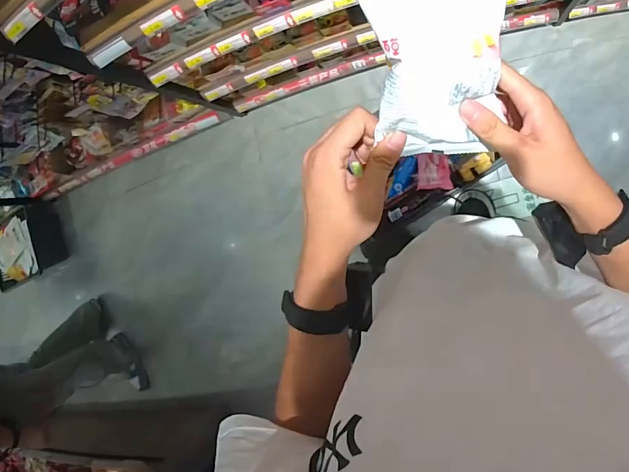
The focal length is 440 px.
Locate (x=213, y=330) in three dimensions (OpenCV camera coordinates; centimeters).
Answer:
(-45.1, 40.3, 183.4)

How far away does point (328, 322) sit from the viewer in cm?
40.8

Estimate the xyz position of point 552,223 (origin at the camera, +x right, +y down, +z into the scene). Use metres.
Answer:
(0.227, -0.010, 0.374)

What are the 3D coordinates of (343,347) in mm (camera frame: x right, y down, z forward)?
(25, 109, 421)

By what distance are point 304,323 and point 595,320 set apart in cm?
25.5

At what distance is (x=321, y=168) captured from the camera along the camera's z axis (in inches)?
14.06

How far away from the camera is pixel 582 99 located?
1.254 metres

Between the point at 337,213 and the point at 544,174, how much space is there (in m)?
0.171

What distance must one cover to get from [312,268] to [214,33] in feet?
2.709

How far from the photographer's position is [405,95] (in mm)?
308

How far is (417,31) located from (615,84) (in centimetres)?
139.2

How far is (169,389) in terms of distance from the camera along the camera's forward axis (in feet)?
6.269

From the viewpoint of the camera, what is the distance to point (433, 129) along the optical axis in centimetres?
33.5

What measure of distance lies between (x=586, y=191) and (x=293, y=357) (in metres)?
0.307

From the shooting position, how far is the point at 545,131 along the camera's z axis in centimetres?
29.8

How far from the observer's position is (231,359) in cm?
181.8

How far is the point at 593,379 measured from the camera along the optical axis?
0.221 m

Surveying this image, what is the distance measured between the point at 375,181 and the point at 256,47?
969 mm
